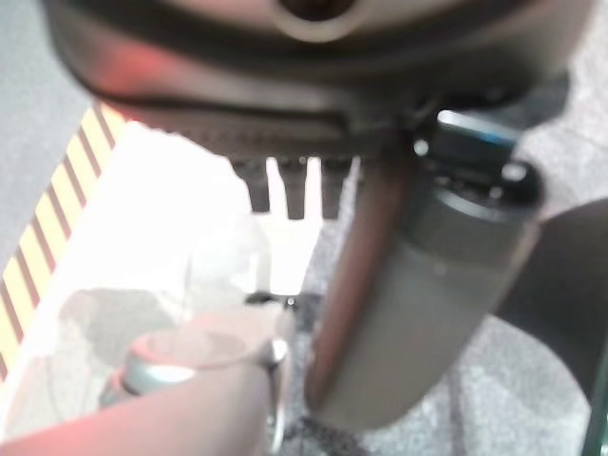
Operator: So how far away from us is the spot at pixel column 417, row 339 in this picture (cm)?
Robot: The depth is 9.1 centimeters.
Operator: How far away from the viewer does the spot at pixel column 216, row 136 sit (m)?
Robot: Around 0.072 meters.
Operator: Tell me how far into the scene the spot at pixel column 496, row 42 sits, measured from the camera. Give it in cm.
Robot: The depth is 4.9 centimeters.
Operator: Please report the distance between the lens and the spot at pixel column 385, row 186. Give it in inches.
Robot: That's 3.0 inches.
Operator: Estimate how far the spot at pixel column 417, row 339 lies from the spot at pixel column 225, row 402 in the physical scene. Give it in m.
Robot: Approximately 0.092 meters.
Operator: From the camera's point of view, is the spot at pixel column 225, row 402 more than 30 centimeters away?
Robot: Nope
